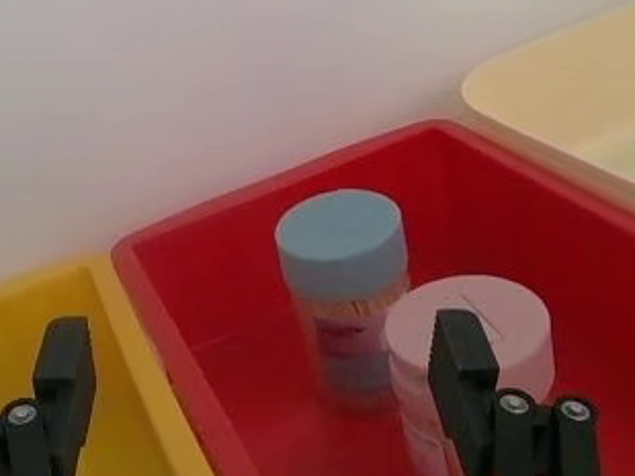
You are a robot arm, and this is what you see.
> Next, the distance between the spot at pixel x=466, y=360 and the spot at pixel x=156, y=310.
[A] 7.3 inches
[B] 3.6 inches
A
> Estimate the real-world distance between the spot at pixel x=599, y=5 and the spot at pixel x=37, y=419.
[A] 10.0 inches
[B] 17.3 inches
B
> how far away is the spot at pixel x=599, y=5 from the camera in this shot
[A] 19.0 inches
[B] 68.0 inches
[C] 36.0 inches
[D] 128.5 inches
A
